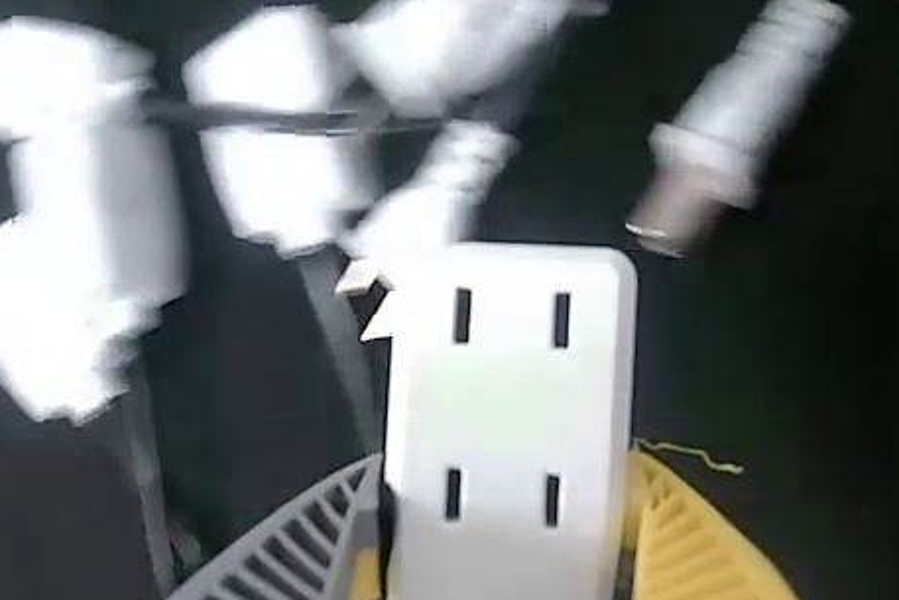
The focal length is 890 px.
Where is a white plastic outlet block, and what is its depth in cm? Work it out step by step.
Position in the image: (512, 335)
Edge pixels: (387, 441), (627, 449)
Size in pixels = √((627 - 387)² + (449 - 441)²) = 240 px
Actual size ≈ 3.1 cm
Distance = focal length × actual size / size in pixels = 890 × 3.1 / 240 = 11.5 cm
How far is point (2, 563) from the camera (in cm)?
27.3
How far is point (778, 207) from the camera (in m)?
0.176
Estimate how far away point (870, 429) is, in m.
0.168
